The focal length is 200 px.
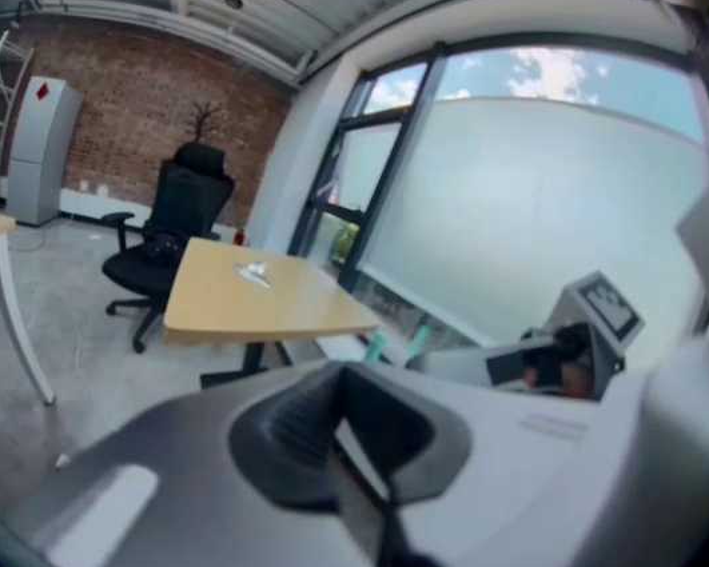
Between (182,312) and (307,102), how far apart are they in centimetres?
257.8

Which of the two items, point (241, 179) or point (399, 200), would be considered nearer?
point (399, 200)

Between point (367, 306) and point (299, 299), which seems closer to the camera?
point (299, 299)

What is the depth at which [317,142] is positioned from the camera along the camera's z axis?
1.656m

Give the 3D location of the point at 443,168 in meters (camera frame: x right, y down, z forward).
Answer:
(0.533, -0.657, 1.016)

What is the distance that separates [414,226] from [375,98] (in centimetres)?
150.9

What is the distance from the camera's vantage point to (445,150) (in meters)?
1.005

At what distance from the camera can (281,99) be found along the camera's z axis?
2034 mm

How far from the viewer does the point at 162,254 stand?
83.3 centimetres

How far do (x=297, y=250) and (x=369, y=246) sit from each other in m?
1.028

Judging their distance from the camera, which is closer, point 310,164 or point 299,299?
point 299,299

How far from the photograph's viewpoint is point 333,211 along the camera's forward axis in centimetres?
162.4

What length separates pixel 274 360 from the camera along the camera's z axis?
128.4 centimetres

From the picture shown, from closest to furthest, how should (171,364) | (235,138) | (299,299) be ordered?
(299,299)
(171,364)
(235,138)

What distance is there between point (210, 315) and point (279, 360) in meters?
1.052

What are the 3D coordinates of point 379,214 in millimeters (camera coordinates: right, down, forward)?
(169, -449, 1253)

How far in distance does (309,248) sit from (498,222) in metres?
1.771

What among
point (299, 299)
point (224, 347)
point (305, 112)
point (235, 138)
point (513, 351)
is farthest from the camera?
point (235, 138)

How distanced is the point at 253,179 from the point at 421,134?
2321 mm

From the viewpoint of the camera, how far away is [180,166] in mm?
885

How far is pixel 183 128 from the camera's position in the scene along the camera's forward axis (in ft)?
4.983

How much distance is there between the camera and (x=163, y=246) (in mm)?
832

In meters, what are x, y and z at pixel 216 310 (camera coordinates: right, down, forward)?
(-0.317, 0.068, 0.410)
